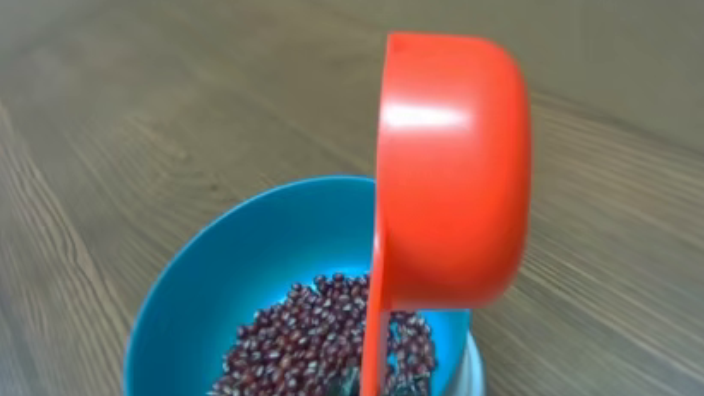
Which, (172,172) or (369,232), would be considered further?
(172,172)

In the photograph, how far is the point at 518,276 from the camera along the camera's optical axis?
359 mm

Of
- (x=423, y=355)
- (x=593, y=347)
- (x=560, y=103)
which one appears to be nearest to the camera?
(x=423, y=355)

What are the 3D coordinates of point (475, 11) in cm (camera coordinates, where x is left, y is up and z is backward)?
(-11.0, 16.5, -48.7)

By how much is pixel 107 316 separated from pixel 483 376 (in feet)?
0.970

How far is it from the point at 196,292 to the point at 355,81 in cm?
32.0

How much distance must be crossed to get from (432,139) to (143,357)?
23.4cm

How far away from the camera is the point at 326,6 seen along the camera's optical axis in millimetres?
708

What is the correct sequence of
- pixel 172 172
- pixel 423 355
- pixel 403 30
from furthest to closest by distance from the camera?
pixel 403 30 → pixel 172 172 → pixel 423 355

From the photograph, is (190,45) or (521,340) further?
(190,45)

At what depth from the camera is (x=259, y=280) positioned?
342 millimetres

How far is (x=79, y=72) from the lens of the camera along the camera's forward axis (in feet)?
2.528

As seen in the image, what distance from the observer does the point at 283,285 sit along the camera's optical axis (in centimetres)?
34.7

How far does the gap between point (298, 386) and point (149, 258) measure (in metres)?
0.233

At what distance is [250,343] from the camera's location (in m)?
0.323

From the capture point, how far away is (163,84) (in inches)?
26.80

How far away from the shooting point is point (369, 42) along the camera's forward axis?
0.618 metres

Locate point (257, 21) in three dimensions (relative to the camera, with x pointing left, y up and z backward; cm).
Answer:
(12.1, 22.9, -73.3)

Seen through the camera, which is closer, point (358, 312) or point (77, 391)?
point (358, 312)

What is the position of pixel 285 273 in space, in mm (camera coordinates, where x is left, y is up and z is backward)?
(40, -47, -346)

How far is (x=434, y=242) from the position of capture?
0.315 feet

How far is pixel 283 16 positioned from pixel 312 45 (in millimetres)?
100

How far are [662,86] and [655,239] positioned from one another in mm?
112
